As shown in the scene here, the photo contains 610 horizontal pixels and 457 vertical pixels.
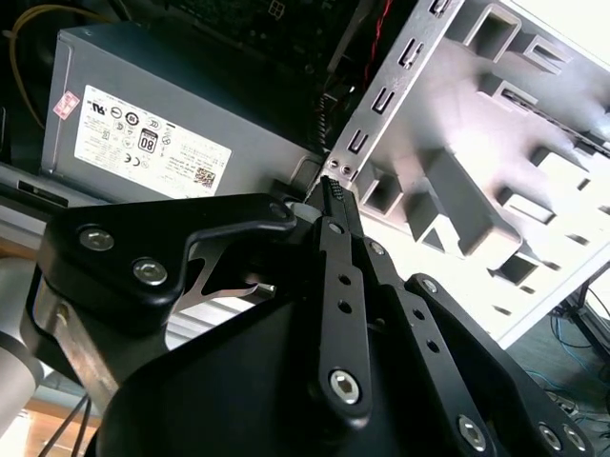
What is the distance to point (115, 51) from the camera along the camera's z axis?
0.592 feet

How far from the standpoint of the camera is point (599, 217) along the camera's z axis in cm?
38.8

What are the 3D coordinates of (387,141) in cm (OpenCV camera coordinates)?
(7.7, -7.8, 35.0)

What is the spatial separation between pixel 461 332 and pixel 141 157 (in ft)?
0.583

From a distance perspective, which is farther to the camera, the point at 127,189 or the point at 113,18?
the point at 113,18

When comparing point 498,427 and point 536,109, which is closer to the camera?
point 498,427

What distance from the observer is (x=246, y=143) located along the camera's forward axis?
0.197m

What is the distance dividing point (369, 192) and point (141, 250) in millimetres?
273

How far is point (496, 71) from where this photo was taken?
312mm

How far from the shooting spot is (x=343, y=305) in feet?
0.288

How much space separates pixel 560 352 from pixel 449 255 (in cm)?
167.8

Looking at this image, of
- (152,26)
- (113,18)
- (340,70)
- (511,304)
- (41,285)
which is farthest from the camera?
(511,304)

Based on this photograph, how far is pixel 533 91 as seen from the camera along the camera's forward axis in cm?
31.9

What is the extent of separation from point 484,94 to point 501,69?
2.2 centimetres

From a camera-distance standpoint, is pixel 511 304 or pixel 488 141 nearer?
pixel 488 141

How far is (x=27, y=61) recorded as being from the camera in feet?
1.038

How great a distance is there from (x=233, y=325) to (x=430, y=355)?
0.043 metres

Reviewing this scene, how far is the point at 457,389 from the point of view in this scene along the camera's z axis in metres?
0.075

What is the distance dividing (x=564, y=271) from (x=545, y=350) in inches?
60.66

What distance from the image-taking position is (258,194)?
0.392 ft

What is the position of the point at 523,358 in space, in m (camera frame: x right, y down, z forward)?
(0.994, 0.602, 1.689)

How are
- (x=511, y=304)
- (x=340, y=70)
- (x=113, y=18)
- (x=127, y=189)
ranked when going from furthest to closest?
(x=511, y=304), (x=113, y=18), (x=127, y=189), (x=340, y=70)

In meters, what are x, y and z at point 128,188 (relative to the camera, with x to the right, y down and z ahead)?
(-0.100, -0.021, 0.213)
